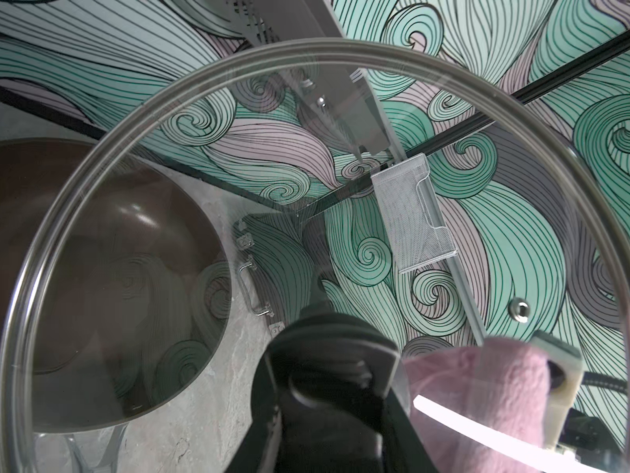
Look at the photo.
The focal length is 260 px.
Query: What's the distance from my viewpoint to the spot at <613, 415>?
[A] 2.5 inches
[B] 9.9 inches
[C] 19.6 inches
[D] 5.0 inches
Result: C
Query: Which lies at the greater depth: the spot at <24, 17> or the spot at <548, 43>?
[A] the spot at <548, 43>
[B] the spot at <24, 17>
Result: A
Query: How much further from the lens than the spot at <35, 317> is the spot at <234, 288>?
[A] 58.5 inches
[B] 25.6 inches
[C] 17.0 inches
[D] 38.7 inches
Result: C
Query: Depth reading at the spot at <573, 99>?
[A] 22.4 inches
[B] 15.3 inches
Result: A
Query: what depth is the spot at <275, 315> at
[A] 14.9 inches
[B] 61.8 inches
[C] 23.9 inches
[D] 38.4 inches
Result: C
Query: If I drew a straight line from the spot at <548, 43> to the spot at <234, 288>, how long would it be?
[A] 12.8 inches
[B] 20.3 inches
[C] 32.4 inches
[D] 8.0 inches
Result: C
